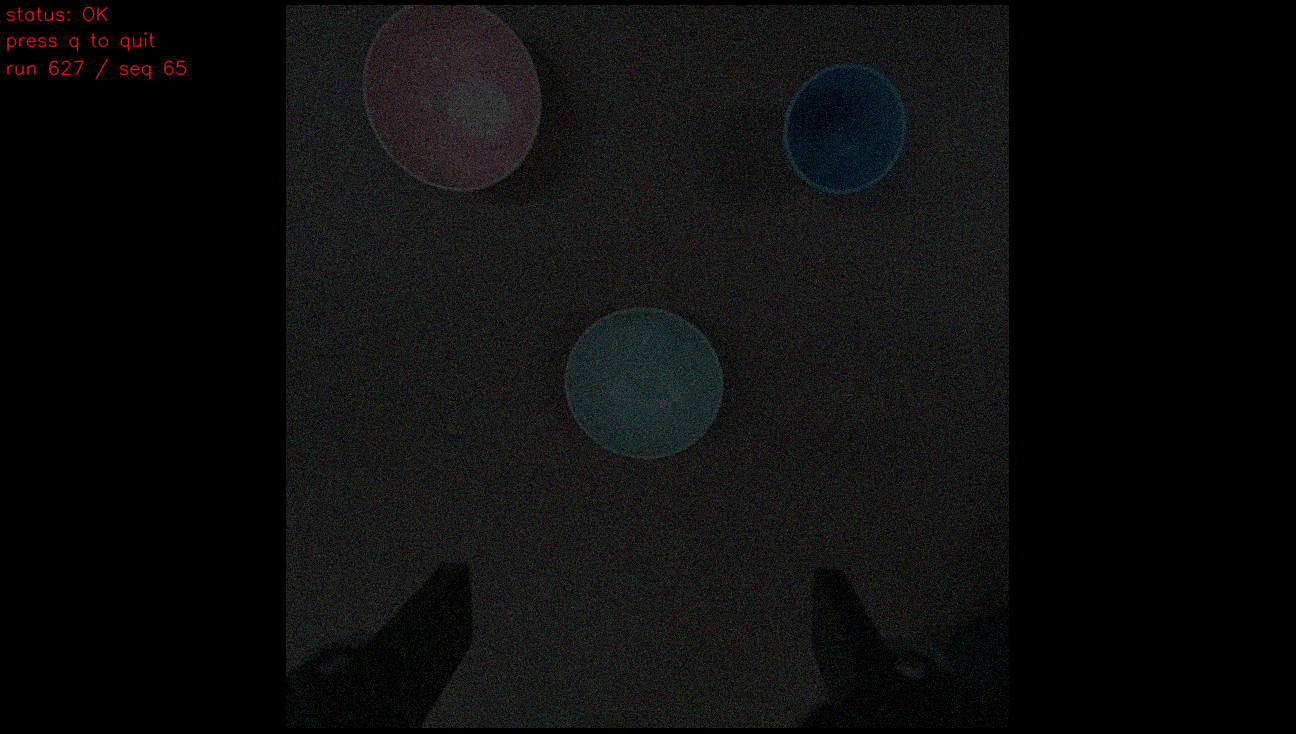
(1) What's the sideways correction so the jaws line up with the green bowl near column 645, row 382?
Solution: 0.02m left
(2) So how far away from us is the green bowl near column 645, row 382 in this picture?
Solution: about 0.54m
